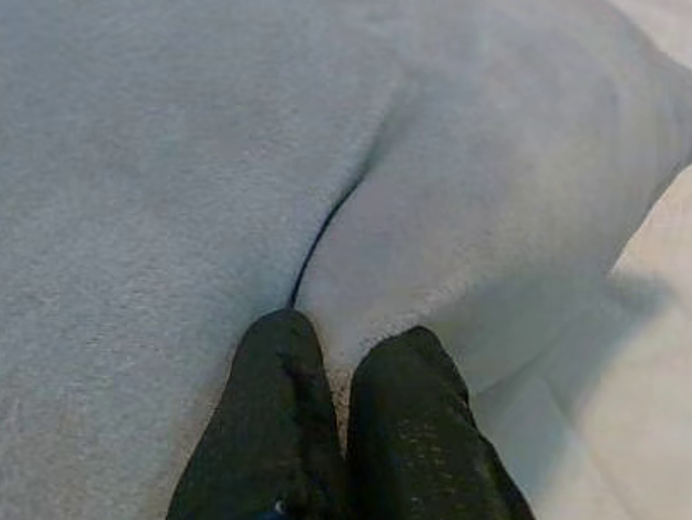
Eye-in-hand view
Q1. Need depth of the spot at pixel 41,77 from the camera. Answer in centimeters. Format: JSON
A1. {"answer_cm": 10.8}

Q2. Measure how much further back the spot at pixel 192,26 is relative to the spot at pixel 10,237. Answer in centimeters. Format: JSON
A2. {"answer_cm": 2.5}

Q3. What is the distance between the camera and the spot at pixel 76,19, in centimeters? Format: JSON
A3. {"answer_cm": 11.4}

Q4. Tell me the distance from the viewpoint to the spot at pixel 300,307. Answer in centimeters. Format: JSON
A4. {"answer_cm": 9.5}

